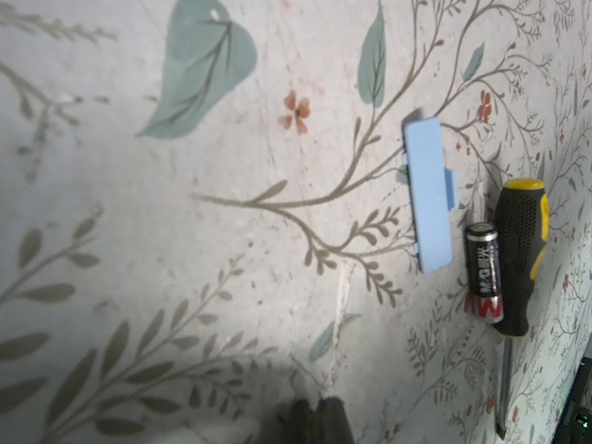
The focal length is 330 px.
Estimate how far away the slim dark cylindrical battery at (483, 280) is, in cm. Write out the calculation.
Physical size ≈ 4.6 cm
Edge pixels: (480, 222), (486, 318)
Size in pixels = sqrt((486 - 480)^2 + (318 - 222)^2) = 96 px
Depth = focal length * physical size / size in pixels = 330 * 4.6 / 96 = 15.8 cm
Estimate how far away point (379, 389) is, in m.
0.120
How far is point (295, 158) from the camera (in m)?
0.087
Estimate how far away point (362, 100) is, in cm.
10.3
